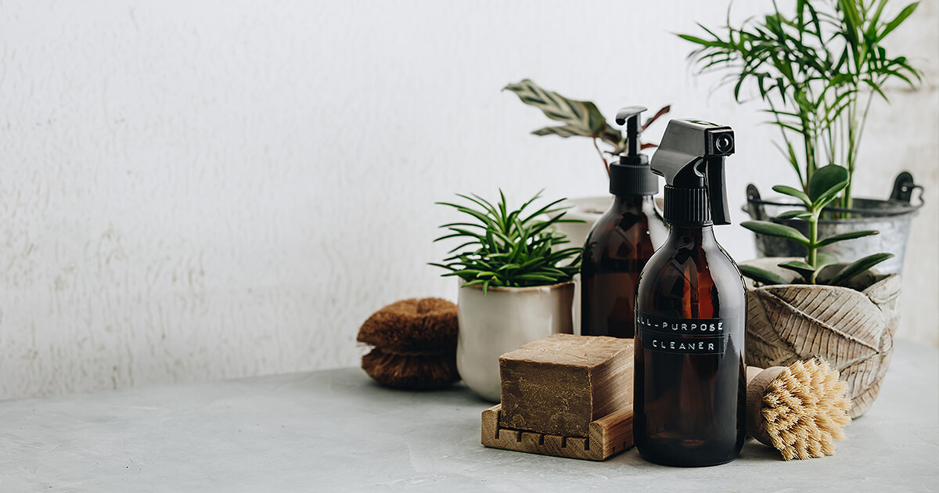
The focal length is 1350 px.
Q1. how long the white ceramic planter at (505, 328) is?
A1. about 10.7 cm

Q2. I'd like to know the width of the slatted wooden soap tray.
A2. about 10.3 cm

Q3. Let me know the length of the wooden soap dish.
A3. about 10.0 cm

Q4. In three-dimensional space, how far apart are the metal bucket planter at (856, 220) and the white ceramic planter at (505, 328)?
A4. about 33.3 cm

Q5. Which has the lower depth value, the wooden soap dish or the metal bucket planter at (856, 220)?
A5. the wooden soap dish

